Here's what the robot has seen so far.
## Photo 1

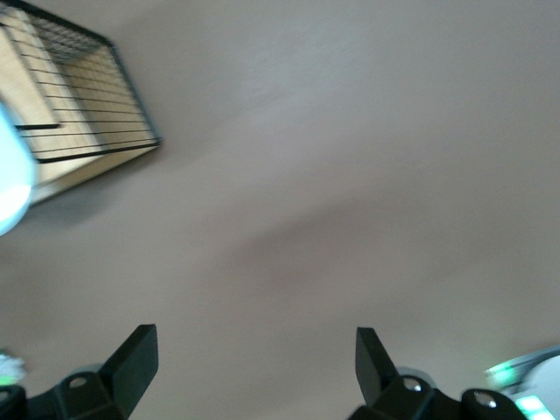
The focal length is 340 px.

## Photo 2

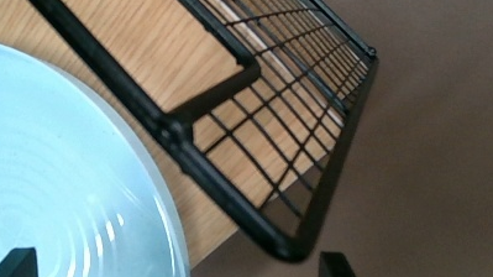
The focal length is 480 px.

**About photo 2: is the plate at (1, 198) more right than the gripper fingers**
no

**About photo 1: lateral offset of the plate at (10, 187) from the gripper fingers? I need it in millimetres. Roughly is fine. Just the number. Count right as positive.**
-284

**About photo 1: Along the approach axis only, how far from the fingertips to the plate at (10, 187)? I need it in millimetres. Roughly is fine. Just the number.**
213

